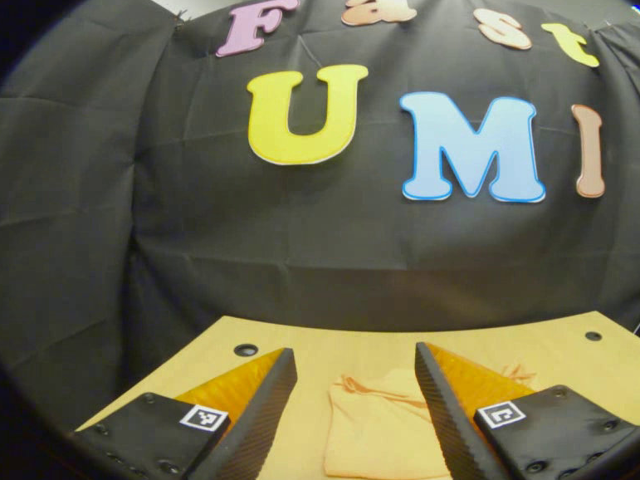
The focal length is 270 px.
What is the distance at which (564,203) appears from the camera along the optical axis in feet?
1.434

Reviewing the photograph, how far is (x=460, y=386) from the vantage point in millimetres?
85

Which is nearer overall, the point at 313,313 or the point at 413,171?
the point at 413,171

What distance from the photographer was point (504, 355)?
420 mm

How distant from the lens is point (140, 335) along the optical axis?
82.5 centimetres

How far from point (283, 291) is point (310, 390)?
1.072 ft

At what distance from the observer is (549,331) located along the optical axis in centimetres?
44.3

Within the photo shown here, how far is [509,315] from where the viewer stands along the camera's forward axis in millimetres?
534

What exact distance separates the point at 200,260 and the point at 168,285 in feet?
0.666

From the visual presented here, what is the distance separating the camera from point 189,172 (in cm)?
72.3

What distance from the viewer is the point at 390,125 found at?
22.38 inches

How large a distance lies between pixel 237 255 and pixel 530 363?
78.1 centimetres

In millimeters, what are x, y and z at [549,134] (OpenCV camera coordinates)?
(564, -303, 426)

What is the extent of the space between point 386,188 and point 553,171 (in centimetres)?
44.0

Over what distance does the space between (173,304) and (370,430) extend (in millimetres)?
787

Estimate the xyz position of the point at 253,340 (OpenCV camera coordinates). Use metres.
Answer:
(-0.166, 0.274, 0.586)

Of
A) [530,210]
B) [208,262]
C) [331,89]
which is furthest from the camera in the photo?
[208,262]

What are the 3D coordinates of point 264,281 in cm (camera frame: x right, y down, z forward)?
(-15.2, 12.6, 70.1)

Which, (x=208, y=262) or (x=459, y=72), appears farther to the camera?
(x=208, y=262)

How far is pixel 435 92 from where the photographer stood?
51.7 cm

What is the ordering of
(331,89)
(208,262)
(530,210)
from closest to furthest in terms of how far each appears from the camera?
(530,210) → (331,89) → (208,262)

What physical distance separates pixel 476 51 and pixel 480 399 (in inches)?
33.14
